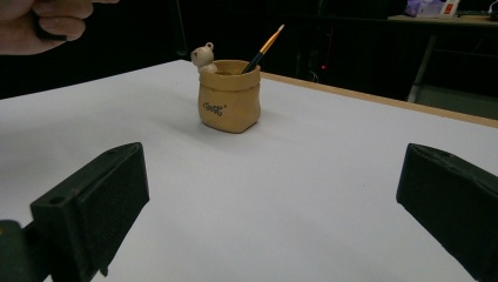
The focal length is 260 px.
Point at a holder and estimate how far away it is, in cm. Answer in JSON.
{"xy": [229, 95], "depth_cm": 30.5}
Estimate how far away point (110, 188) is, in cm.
6.8
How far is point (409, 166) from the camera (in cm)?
8.4
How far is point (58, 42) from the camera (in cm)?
26.3
